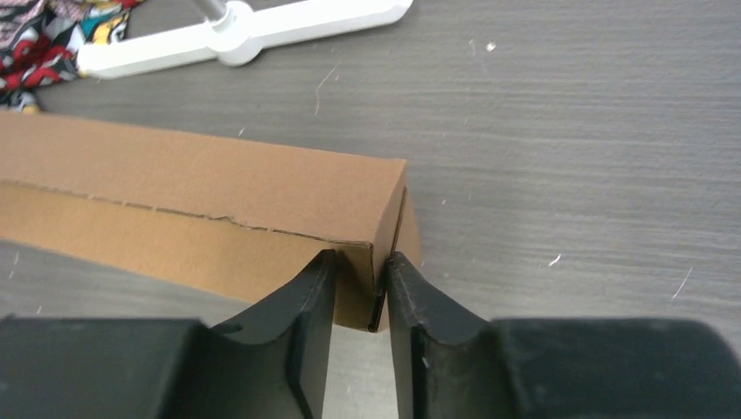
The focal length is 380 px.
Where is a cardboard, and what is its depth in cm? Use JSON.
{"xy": [204, 211], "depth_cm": 14.8}
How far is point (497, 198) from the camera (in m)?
0.327
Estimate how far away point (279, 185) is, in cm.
15.6
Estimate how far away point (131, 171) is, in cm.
17.1
